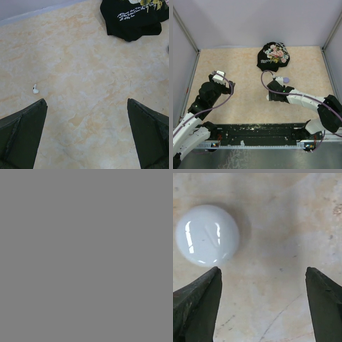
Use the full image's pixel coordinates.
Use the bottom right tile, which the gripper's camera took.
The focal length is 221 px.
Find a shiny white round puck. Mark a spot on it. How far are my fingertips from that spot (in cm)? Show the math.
Where the fingertips would meet: pixel (265, 271), depth ≈ 14.9 cm
Shiny white round puck: pixel (208, 235), depth ≈ 17.6 cm
Ahead = object depth - fingertip depth = 17.6 - 14.9 = 2.7 cm
Right of the fingertips ≈ -4.7 cm
Down from the fingertips ≈ -2.5 cm
Total distance = sqrt(ahead^2 + right^2 + down^2) = sqrt(2.7^2 + (-4.7)^2 + (-2.5)^2) = 6.0 cm
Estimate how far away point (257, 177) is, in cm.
17.0
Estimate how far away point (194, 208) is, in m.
0.177
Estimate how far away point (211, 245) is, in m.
0.177
